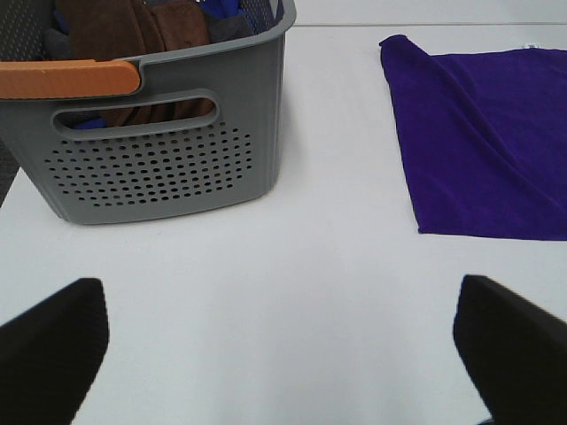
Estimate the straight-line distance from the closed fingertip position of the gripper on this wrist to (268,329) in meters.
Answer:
0.28

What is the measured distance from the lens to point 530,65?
63.1 centimetres

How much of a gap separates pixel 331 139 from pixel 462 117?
0.555 ft

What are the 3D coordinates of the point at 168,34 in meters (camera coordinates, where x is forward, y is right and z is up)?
(0.405, -0.104, 0.146)

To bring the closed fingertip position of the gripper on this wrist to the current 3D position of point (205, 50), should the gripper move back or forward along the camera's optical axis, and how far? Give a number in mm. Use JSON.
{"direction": "forward", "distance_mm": 190}

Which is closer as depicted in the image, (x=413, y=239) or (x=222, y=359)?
(x=222, y=359)

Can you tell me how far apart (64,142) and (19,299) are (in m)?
0.16

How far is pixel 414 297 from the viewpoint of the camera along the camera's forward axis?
1.338 ft

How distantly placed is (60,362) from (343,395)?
0.986 feet

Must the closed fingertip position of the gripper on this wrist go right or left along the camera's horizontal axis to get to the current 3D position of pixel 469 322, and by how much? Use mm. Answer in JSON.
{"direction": "right", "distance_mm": 49}

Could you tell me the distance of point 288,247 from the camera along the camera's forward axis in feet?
1.45

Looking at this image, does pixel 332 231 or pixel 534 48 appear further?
pixel 534 48

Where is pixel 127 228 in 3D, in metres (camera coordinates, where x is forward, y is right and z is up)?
(0.456, -0.161, -0.037)

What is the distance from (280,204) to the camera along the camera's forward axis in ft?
1.57

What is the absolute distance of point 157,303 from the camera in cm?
40.2

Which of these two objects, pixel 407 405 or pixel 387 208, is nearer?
pixel 407 405

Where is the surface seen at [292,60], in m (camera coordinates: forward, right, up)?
(0.652, 0.016, 0.197)

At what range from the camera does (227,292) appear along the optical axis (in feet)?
1.34

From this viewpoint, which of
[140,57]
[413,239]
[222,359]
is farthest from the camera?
[413,239]

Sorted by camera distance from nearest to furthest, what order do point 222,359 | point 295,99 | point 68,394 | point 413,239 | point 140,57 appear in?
point 68,394, point 140,57, point 222,359, point 413,239, point 295,99

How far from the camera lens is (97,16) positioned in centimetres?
41.1

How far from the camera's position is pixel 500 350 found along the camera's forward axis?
0.10 m

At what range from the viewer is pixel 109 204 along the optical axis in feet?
1.39

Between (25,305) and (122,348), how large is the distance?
105mm

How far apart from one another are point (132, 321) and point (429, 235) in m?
0.30

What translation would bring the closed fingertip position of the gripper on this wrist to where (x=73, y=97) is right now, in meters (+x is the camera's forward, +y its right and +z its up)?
(0.194, -0.149, 0.100)

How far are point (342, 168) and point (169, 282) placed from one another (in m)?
0.23
